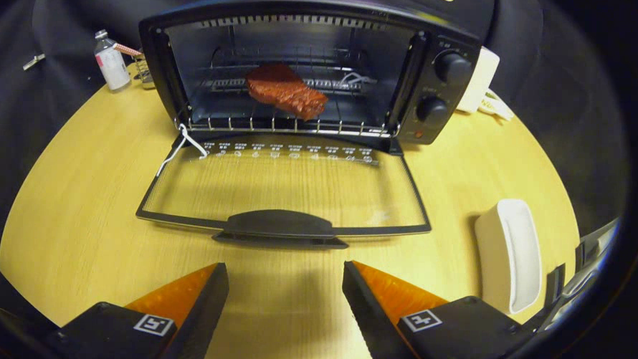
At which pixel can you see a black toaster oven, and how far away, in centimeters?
[433, 60], 17.8 centimeters

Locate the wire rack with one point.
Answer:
(282, 121)

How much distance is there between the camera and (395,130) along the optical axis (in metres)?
0.26

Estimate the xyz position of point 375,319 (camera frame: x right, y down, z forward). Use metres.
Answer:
(0.028, 0.072, 0.086)

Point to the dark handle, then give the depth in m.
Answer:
(279, 226), 0.183 m

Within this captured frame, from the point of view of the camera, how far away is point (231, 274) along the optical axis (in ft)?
0.62

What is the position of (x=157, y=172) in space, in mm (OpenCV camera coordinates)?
(-185, -9, 224)

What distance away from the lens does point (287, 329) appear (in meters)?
0.17

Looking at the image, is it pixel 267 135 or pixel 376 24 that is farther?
pixel 267 135

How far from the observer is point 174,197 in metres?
0.23

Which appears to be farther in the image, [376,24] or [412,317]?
[376,24]

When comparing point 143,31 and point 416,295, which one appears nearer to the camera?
point 416,295

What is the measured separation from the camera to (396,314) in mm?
84

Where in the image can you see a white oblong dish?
[510, 254]

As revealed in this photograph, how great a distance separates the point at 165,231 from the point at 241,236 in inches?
3.49

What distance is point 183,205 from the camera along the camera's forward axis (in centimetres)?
22.4

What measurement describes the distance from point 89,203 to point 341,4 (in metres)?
0.40

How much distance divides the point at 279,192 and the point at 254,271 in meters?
0.10

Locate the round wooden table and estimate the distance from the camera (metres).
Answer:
(89, 221), 0.189 metres

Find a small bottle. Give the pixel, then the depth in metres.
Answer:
[111, 63], 0.286 metres

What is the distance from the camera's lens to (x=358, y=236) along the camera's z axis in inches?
7.53

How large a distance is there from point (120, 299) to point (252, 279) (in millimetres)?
157

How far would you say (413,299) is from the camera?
0.09 meters
